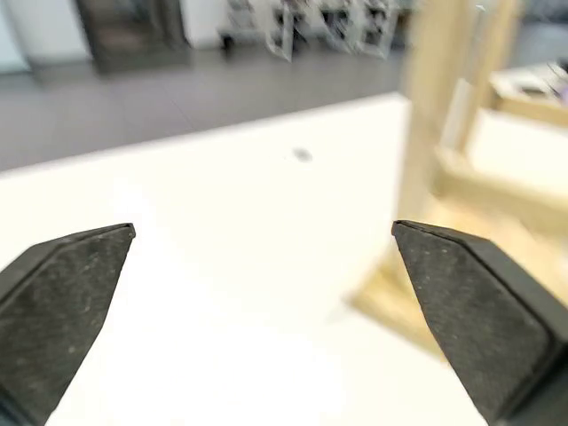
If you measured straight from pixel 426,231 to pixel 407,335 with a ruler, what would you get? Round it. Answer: 7 inches
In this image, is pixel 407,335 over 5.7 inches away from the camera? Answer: yes
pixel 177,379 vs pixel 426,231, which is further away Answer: pixel 177,379
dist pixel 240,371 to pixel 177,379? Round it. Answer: 2 inches
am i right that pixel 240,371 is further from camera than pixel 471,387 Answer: yes
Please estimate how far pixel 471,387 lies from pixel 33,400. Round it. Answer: 4 inches
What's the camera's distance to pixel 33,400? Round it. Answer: 2 inches
